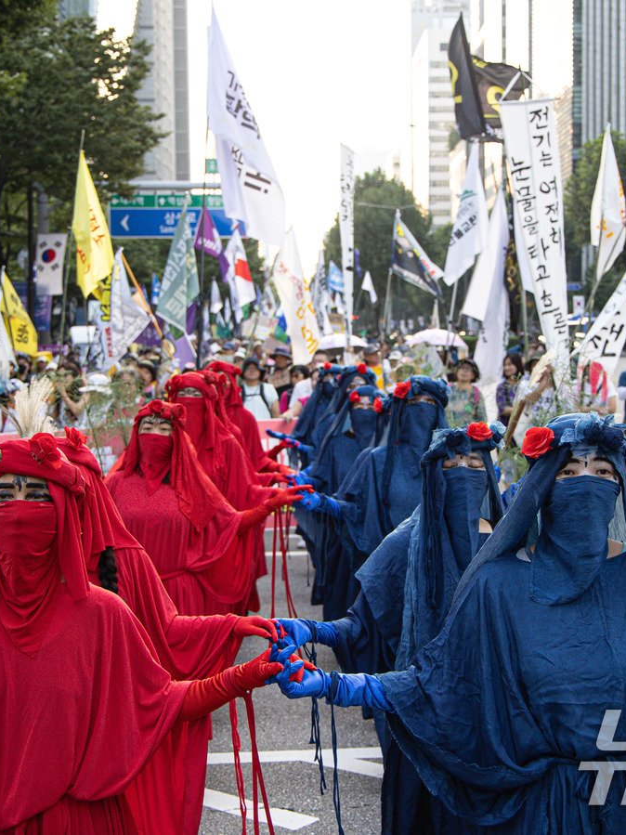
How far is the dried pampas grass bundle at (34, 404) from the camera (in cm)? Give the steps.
Opposite edges: (32, 380), (32, 436)
True size ~ 31.3 cm
Apparent size = 436 - 380 = 56 px
Focal length ~ 1230 px
Depth = focal length * true size / apparent size = 1230 * 31.3 / 56 = 687.5 cm
